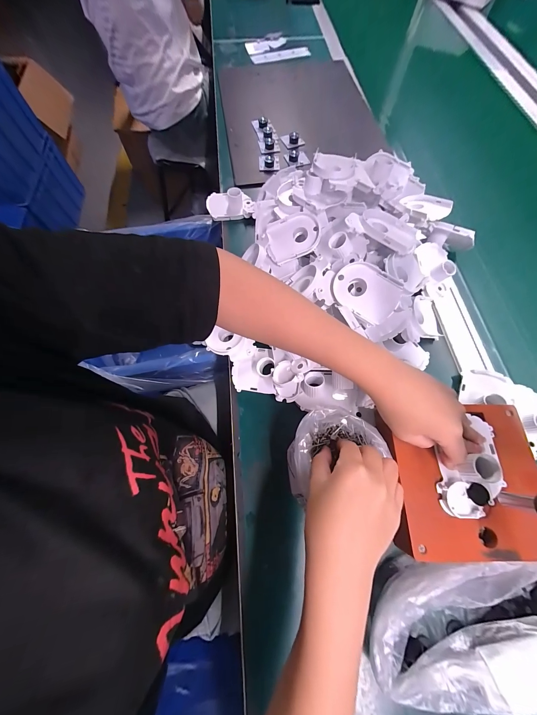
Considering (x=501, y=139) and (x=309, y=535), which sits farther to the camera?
(x=501, y=139)

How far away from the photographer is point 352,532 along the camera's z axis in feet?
0.647

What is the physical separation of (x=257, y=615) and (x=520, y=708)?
25.4 cm

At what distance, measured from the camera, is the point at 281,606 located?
0.271 m

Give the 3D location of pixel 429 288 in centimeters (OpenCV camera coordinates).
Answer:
(26.7, -11.4, 42.0)

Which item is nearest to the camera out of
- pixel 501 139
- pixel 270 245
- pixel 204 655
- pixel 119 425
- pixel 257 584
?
pixel 119 425

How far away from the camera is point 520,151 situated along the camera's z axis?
103.5 cm

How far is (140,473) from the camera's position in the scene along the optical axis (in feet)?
0.689

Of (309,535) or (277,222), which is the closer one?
(309,535)

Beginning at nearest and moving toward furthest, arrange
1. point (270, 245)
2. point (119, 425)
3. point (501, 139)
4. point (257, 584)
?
point (119, 425) < point (257, 584) < point (270, 245) < point (501, 139)

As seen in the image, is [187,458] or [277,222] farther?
[277,222]

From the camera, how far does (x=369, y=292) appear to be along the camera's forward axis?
1.103ft

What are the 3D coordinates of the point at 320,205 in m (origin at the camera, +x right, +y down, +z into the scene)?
(0.078, -0.229, 0.380)

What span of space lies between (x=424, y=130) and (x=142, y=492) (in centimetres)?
175.0

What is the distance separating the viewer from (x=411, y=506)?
0.262 m

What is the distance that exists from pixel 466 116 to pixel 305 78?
0.828 metres

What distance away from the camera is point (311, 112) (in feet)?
2.694

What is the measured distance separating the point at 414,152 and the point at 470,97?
0.282m

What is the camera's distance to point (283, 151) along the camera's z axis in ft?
1.869

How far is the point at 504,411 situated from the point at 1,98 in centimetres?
180.3

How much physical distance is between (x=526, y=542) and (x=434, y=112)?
161.1 centimetres

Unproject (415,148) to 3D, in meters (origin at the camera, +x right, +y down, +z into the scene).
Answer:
(0.741, -1.053, 1.276)

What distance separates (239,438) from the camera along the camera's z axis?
352 millimetres
